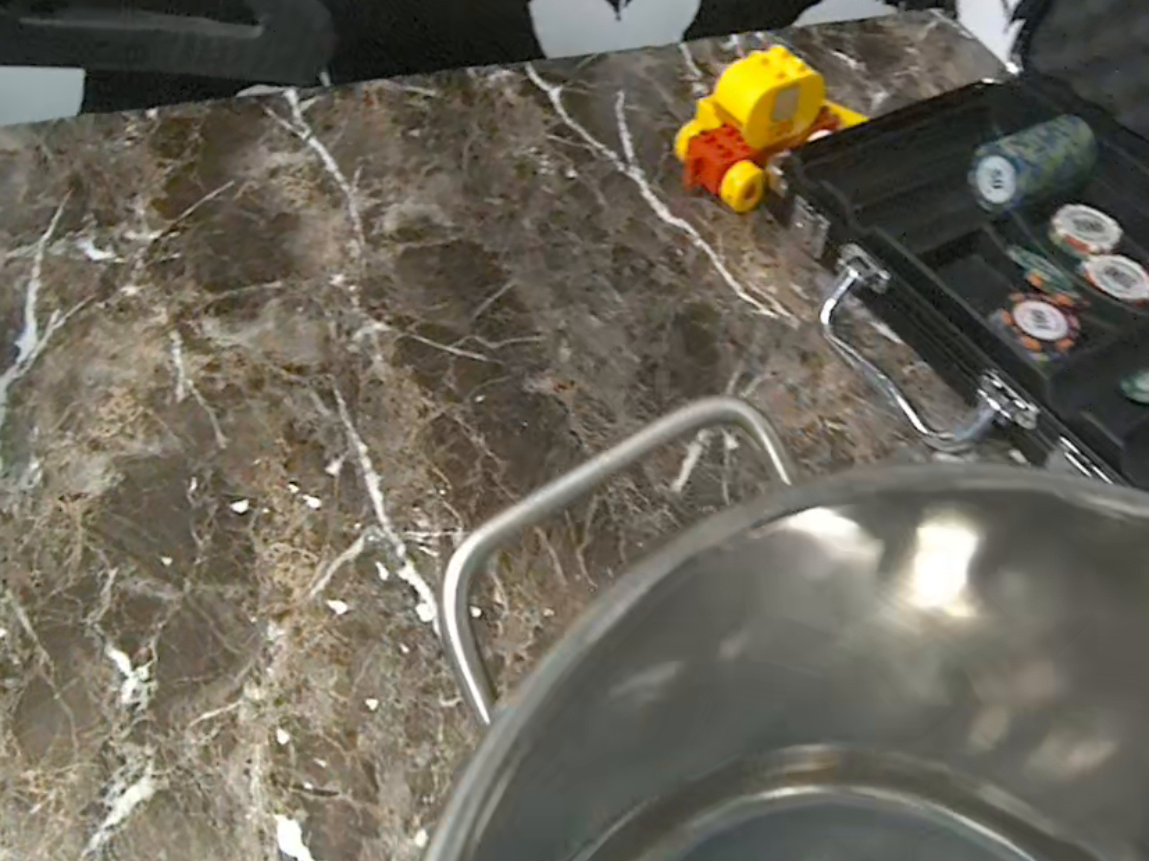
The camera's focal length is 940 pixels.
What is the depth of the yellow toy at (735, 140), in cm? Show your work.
Physical span ≈ 9.6 cm
Opposite edges: (685, 181), (818, 75)
Apparent span = √((818 − 685)² + (181 − 75)²) = 170 px
Depth = focal length × physical span / apparent span = 940 × 9.6 / 170 = 53.1 cm
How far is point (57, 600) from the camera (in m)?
0.38
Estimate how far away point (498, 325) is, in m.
0.50
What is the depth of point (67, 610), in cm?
37.9
